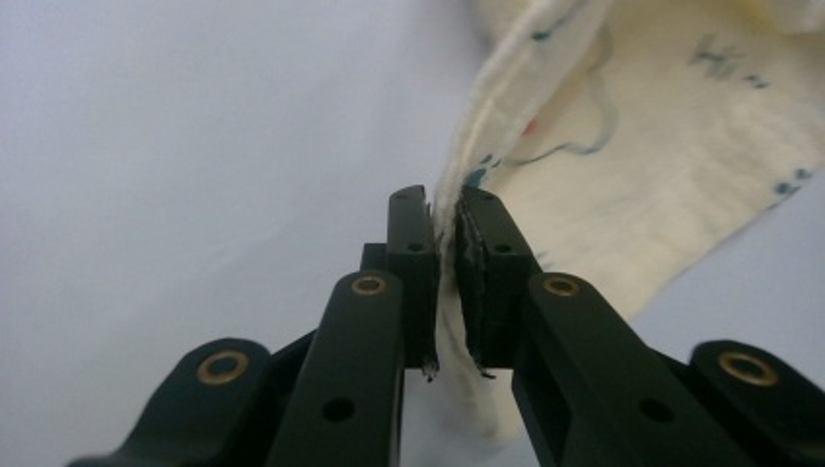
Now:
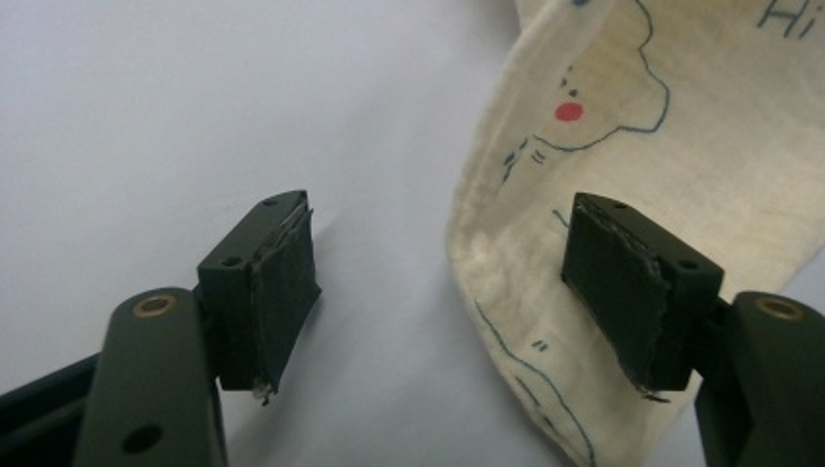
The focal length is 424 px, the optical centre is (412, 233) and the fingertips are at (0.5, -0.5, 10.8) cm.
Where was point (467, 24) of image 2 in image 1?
[448, 54]
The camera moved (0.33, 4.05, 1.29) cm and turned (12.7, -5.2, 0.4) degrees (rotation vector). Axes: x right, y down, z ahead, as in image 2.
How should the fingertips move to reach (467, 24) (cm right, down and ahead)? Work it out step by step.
Same point in image 1: (448, 54)
Lens distortion: small
Corrected for the turn = (448, 54) rotated by (-12.7, 5.2, -0.4) degrees = (483, 155)
Shift in y = 155 - 24 = 131 px
Pixels from centre = 155 - 233 = -78 px
Depth = (focal length * move down - pixels from centre * move ahead) / shift = (424 * 4.05 - (-78) * 1.29) / 131 = (1717.2 - (-100.62)) / 131 = 1817.82 / 131 = 13.9 cm
Right of the camera = (x - centre x) * depth / focal length = (467 - 412) * 13.9 / 424 = 1.8 cm
Down from the camera = (y - centre y) * depth / focal length = (24 - 233) * 13.9 / 424 = -6.9 cm
Offset = (right, down, depth) - fingertips = (1.8, -6.9, 13.9) - (0.5, -0.5, 10.8) = (1.3, -6.4, 3.1) cm
If I closed now, would that point be between the fingertips? no
